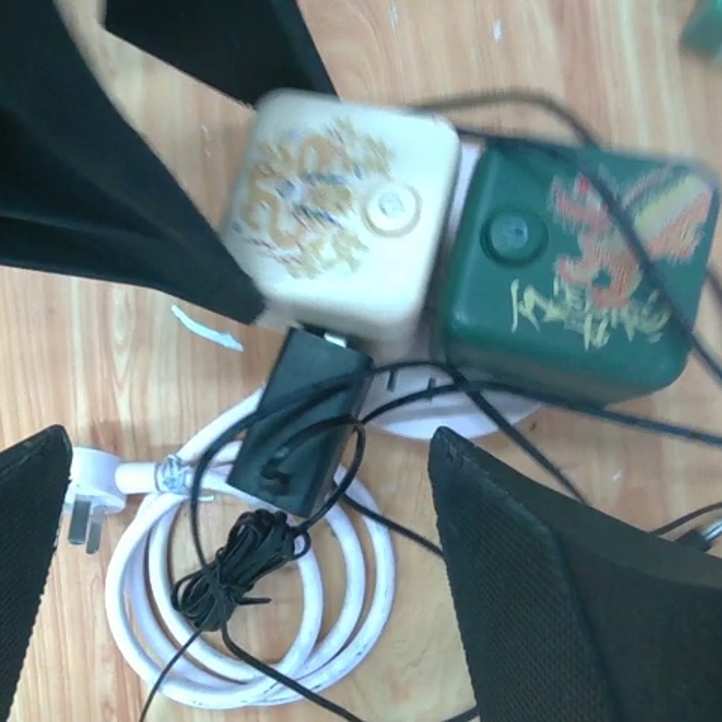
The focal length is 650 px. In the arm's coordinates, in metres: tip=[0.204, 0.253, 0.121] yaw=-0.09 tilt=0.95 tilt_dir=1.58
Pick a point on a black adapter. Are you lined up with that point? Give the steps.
Black adapter: at (291, 450)
Spot straight below the gripper: (266, 436)
Offset right in the image: about 0.007 m
Offset up in the image: about -0.003 m
Image right, in the arm's axes = (cos(yaw), sin(yaw)) = (cos(-0.09), sin(-0.09)) = (0.996, -0.090)
Image up, in the arm's axes = (-sin(yaw), cos(yaw)) = (0.090, 0.996)
Move = offset right * image right + offset up * image up = 0.007 * (0.996, -0.090) + (-0.003) * (0.090, 0.996) = (0.007, -0.004) m
Goal = tip + move = (0.204, 0.253) + (0.007, -0.004) = (0.211, 0.249) m
Length of the move = sqrt(0.007^2 + (-0.004)^2) = 0.008 m
Lined up (within 0.02 m)? 0.008 < 0.02, so yes
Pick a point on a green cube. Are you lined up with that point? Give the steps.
Green cube: at (557, 324)
Spot straight below the gripper: (266, 436)
Offset right in the image: about 0.071 m
Offset up in the image: about 0.027 m
Image right, in the arm's axes = (cos(yaw), sin(yaw)) = (cos(-0.09), sin(-0.09)) = (0.996, -0.090)
Image up, in the arm's axes = (-sin(yaw), cos(yaw)) = (0.090, 0.996)
Move = offset right * image right + offset up * image up = 0.071 * (0.996, -0.090) + 0.027 * (0.090, 0.996) = (0.073, 0.021) m
Goal = tip + move = (0.204, 0.253) + (0.073, 0.021) = (0.277, 0.274) m
Length of the move = sqrt(0.073^2 + 0.021^2) = 0.076 m
Lined up (within 0.02 m)? 0.076 >= 0.02, so no
